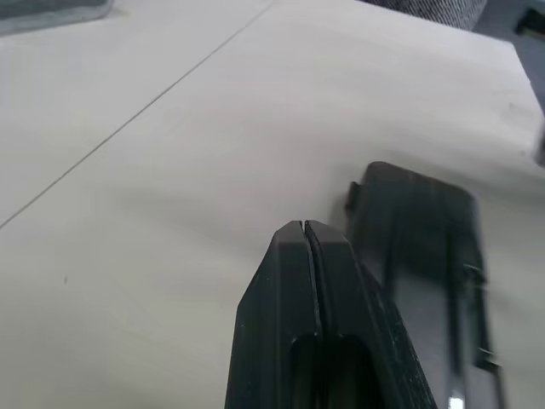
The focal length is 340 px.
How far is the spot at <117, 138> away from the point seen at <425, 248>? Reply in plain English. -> Approximately 8.9 in.
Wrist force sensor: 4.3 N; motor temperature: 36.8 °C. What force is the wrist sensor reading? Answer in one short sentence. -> The wrist force sensor reads 4.3 N.
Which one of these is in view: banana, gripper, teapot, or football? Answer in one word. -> Gripper
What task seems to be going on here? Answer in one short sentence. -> A gripper seems to be reaching toward or moving near a dark object on a white table.
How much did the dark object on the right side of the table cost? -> Can't tell from the photo.
